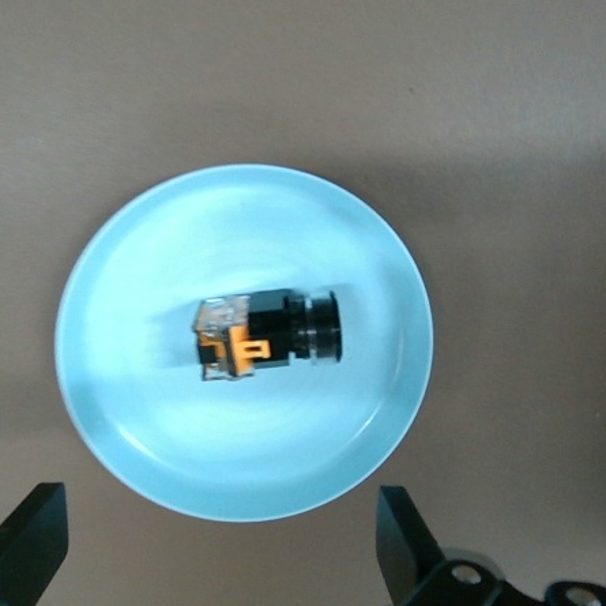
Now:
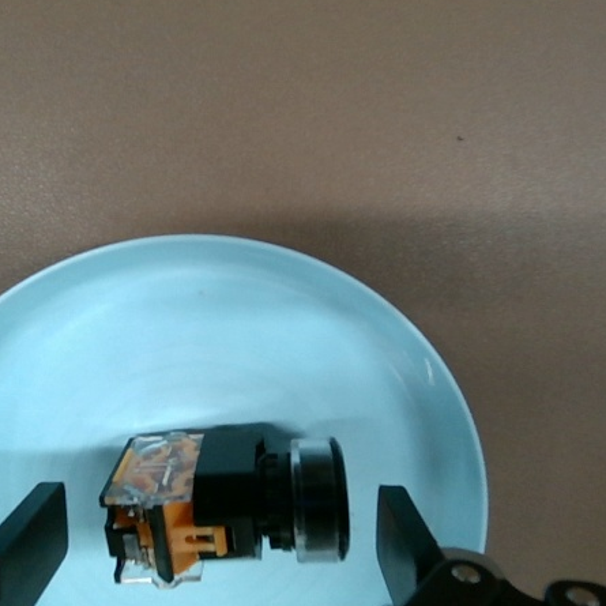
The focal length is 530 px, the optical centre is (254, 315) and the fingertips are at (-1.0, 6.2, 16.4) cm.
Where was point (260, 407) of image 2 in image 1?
[284, 278]
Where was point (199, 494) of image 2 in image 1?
[251, 322]
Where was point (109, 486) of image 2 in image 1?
[196, 321]
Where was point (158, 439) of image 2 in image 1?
[220, 300]
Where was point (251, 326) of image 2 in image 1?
[276, 224]
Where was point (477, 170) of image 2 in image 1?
[424, 111]
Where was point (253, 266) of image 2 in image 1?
[276, 184]
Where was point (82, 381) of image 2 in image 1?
[169, 265]
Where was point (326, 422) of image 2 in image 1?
[327, 286]
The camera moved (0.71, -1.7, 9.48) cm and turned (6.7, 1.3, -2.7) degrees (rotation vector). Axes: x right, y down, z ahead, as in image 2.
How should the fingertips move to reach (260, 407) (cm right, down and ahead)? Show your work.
In image 1: (284, 278)
Lens distortion: small
Corrected for the turn = (284, 278) rotated by (-6.7, -1.3, 2.7) degrees = (272, 341)
Parallax in y = 341 - 407 = -66 px
Pixels from centre = 341 - 315 = 26 px
Depth = (focal length * move down - pixels from centre * move ahead) / parallax = (530 * (-1.7) - 26 * 9.48) / (-66) = (-901 - 246.48) / (-66) = -1147.48 / (-66) = 17.4 cm
Right of the camera = (x - centre x) * depth / focal length = (260 - 254) * 17.4 / 530 = 0.2 cm
Down from the camera = (y - centre y) * depth / focal length = (407 - 315) * 17.4 / 530 = 3.0 cm
Offset = (right, down, depth) - fingertips = (0.2, 3.0, 17.4) - (-1.0, 6.2, 16.4) = (1.2, -3.2, 1.0) cm
Would the fingertips close on that exact spot? no
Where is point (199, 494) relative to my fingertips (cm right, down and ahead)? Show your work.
In image 1: (251, 322)
Lens distortion: small
Corrected for the turn = (251, 322) rotated by (-6.7, -1.3, 2.7) degrees = (237, 384)
Parallax in y = 384 - 494 = -110 px
Pixels from centre = 384 - 315 = 69 px
Depth = (focal length * move down - pixels from centre * move ahead) / parallax = (530 * (-1.7) - 69 * 9.48) / (-110) = (-901 - 654.12) / (-110) = -1555.12 / (-110) = 14.1 cm
Right of the camera = (x - centre x) * depth / focal length = (199 - 254) * 14.1 / 530 = -1.5 cm
Down from the camera = (y - centre y) * depth / focal length = (494 - 315) * 14.1 / 530 = 4.8 cm
Offset = (right, down, depth) - fingertips = (-1.5, 4.8, 14.1) - (-1.0, 6.2, 16.4) = (-0.5, -1.4, -2.3) cm
Would the fingertips close on that exact spot? maybe
